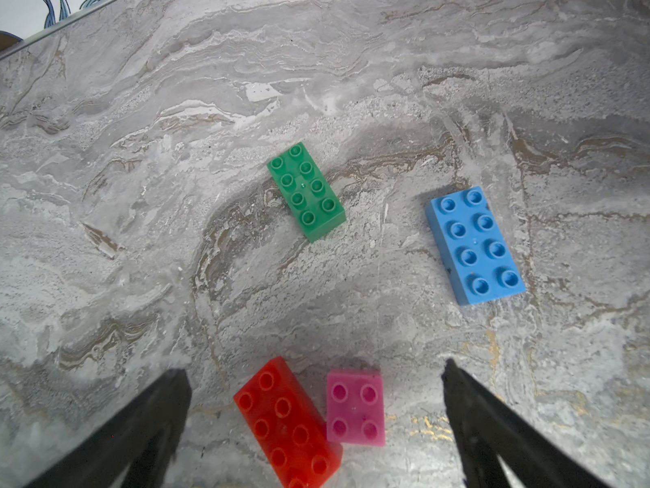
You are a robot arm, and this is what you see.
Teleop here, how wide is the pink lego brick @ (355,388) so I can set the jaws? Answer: about 0.03m
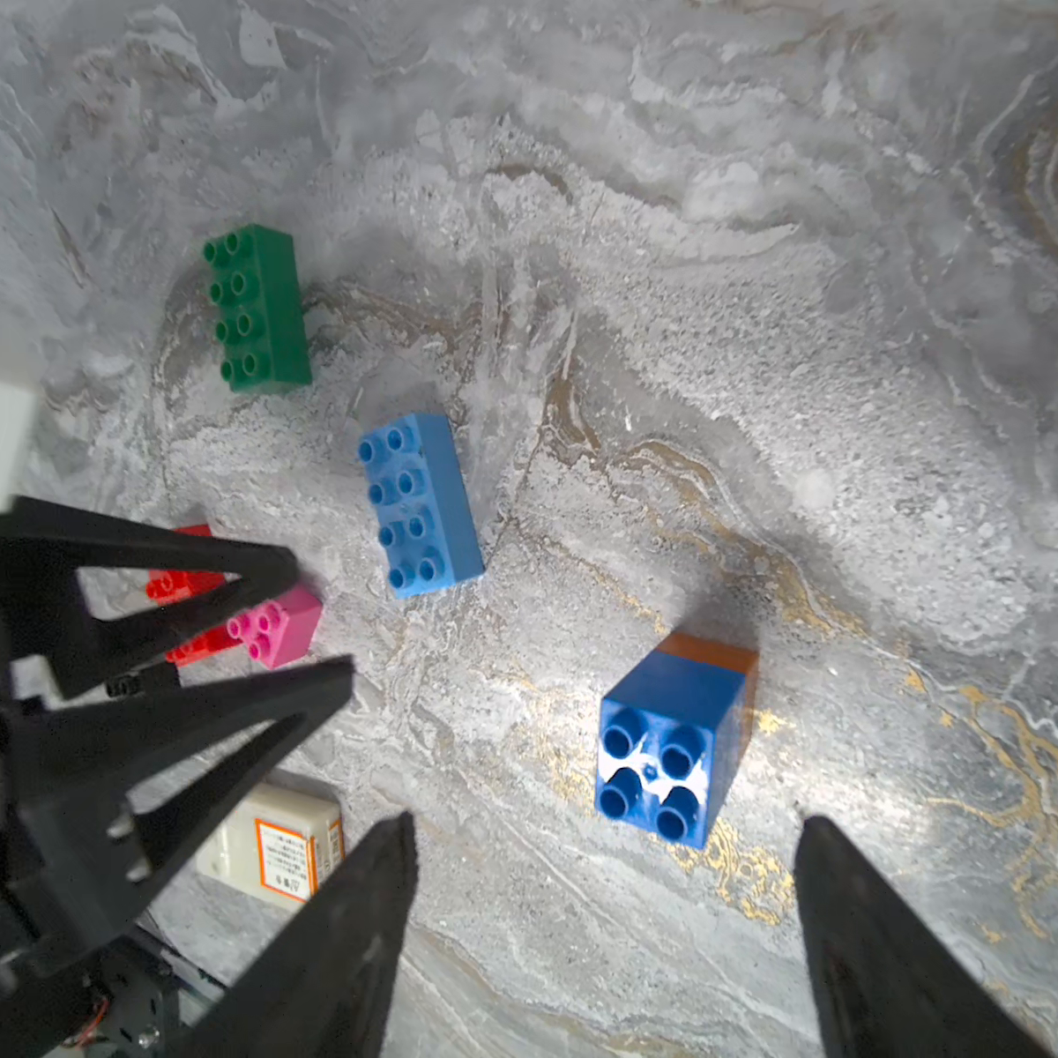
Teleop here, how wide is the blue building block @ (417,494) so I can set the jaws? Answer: about 0.04m
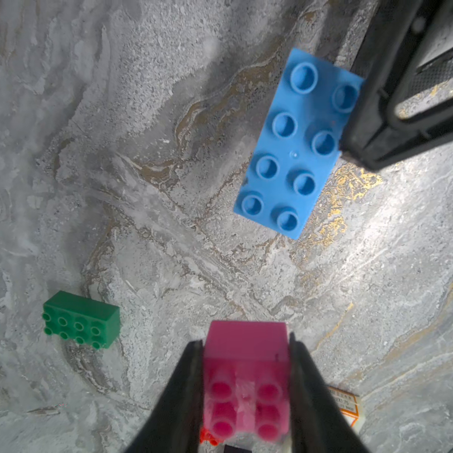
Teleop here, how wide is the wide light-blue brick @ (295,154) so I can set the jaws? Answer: about 0.03m
